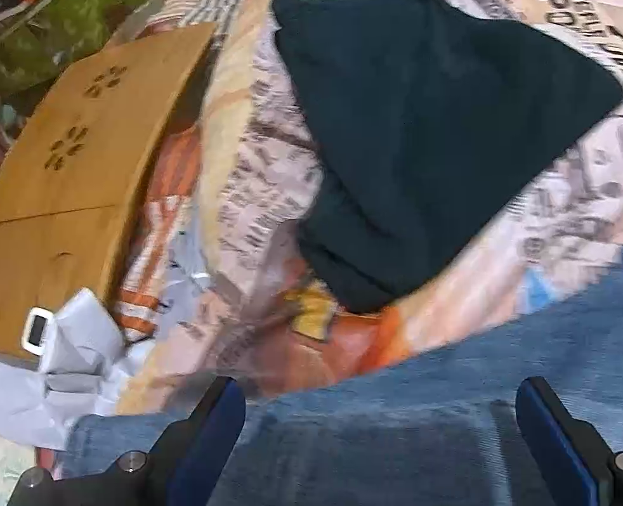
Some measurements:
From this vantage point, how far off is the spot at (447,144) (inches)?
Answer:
roughly 10.2 inches
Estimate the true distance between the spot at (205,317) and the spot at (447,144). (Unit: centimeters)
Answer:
roughly 20.7 centimeters
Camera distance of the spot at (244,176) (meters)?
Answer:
roughly 0.305 meters
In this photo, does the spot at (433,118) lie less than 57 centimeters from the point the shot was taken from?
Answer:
yes
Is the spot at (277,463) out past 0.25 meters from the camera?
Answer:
no
